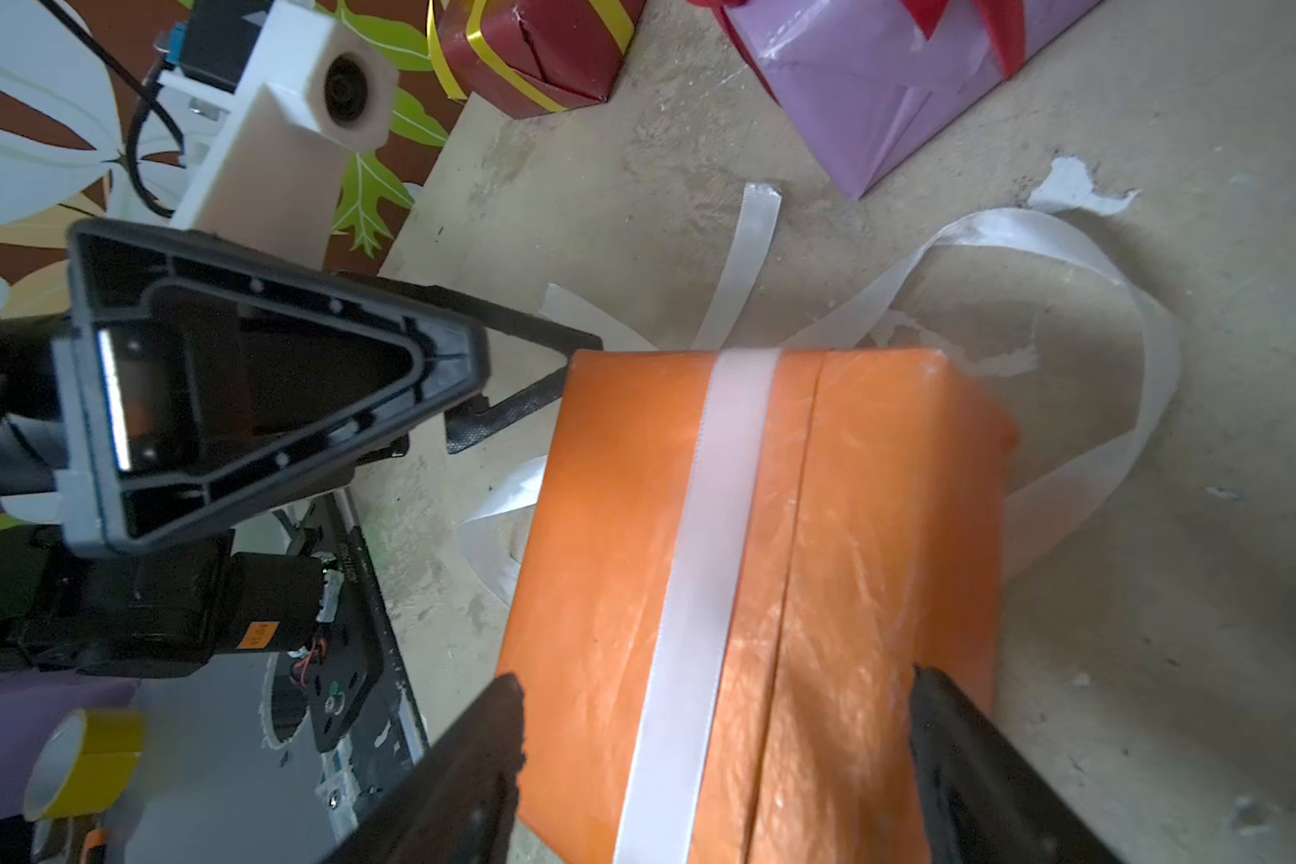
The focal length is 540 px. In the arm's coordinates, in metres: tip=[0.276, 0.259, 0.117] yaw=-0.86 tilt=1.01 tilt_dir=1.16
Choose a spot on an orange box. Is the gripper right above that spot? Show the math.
Orange box: pixel (869, 578)
Going straight down, the gripper lands at: (790, 692)
Error right in the picture ≈ 0.020 m
Error up in the picture ≈ 0.021 m
Picture right, in the arm's axes = (cos(yaw), sin(yaw)) = (cos(-0.86), sin(-0.86)) = (0.652, -0.758)
Picture up, in the arm's axes = (-sin(yaw), cos(yaw)) = (0.758, 0.652)
Move = error right * picture right + error up * picture up = 0.020 * (0.652, -0.758) + 0.021 * (0.758, 0.652) = (0.029, -0.001) m
Goal = tip + move = (0.276, 0.259) + (0.029, -0.001) = (0.305, 0.258) m
Length of the move = sqrt(0.029^2 + (-0.001)^2) = 0.029 m
Lined up (within 0.02 m)? 0.029 >= 0.02, so no
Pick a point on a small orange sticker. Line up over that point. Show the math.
Small orange sticker: pixel (265, 628)
Going straight down, the gripper lands at: (790, 692)
Error right in the picture ≈ -0.414 m
Error up in the picture ≈ 0.014 m
Picture right, in the arm's axes = (cos(yaw), sin(yaw)) = (cos(-0.86), sin(-0.86)) = (0.652, -0.758)
Picture up, in the arm's axes = (-sin(yaw), cos(yaw)) = (0.758, 0.652)
Move = error right * picture right + error up * picture up = -0.414 * (0.652, -0.758) + 0.014 * (0.758, 0.652) = (-0.259, 0.323) m
Goal = tip + move = (0.276, 0.259) + (-0.259, 0.323) = (0.017, 0.582) m
Length of the move = sqrt((-0.259)^2 + 0.323^2) = 0.414 m
Lined up to begin with (within 0.02 m)? 0.414 >= 0.02, so no
